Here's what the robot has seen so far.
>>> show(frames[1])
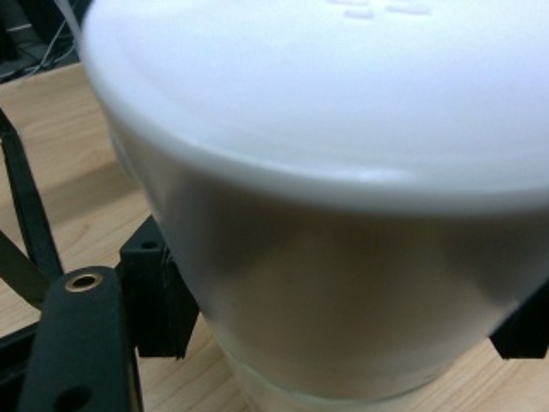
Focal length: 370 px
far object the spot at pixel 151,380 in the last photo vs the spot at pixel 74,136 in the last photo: the spot at pixel 74,136 in the last photo
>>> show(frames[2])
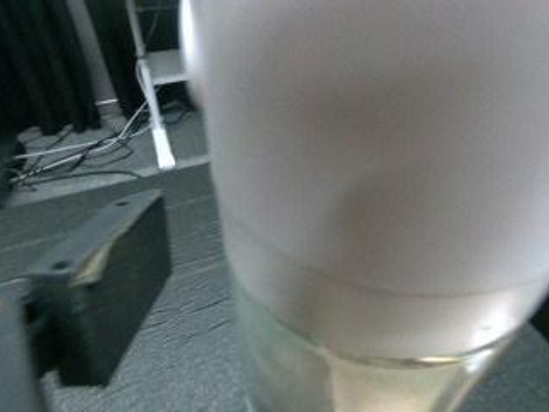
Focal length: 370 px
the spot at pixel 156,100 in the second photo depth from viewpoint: 217 centimeters
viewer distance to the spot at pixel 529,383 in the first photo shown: 16 centimeters
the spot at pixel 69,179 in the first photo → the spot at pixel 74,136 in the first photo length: 5 centimeters
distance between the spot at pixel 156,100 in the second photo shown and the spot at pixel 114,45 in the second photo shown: 34 centimeters
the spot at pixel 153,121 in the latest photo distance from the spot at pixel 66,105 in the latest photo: 43 centimeters
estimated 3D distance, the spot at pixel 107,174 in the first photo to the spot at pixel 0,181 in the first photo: 7 centimeters
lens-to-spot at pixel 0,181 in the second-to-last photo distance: 27 centimeters
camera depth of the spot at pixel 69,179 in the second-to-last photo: 27 centimeters
